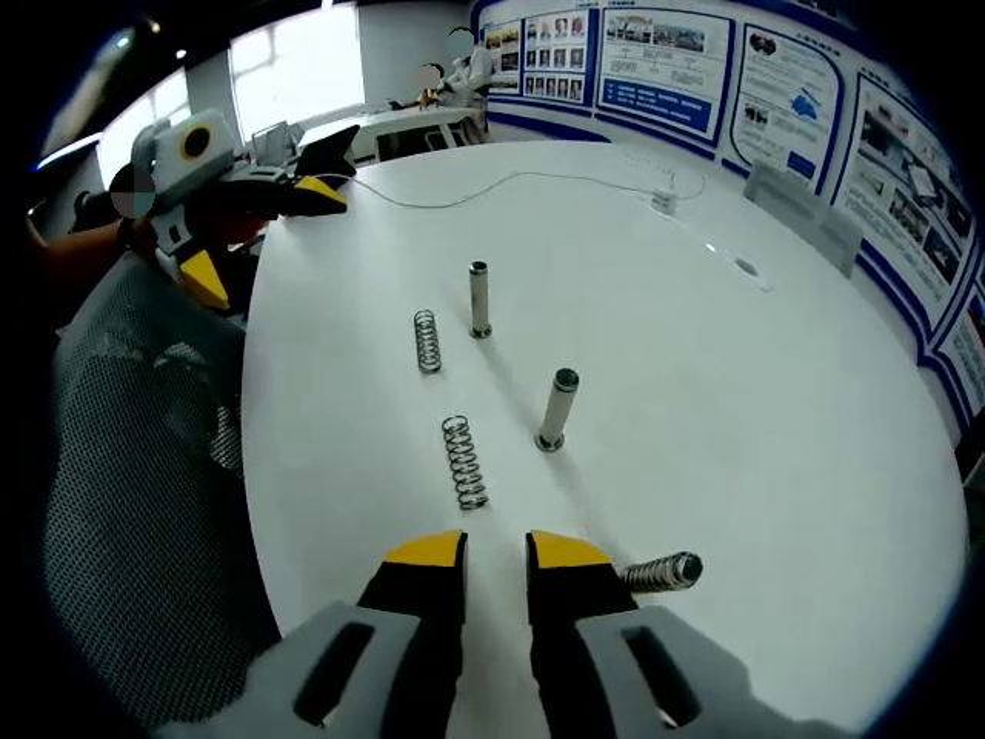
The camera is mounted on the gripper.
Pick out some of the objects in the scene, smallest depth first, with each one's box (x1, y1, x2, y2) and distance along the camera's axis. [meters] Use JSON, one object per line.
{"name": "metal spring", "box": [440, 416, 488, 510], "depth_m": 0.166}
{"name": "metal pin", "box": [536, 368, 580, 451], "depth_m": 0.173}
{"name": "white desk", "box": [243, 142, 967, 737], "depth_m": 0.225}
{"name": "metal pin", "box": [469, 260, 492, 339], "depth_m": 0.230}
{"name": "metal spring", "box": [414, 309, 442, 374], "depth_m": 0.230}
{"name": "white desk", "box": [299, 108, 477, 162], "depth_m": 1.418}

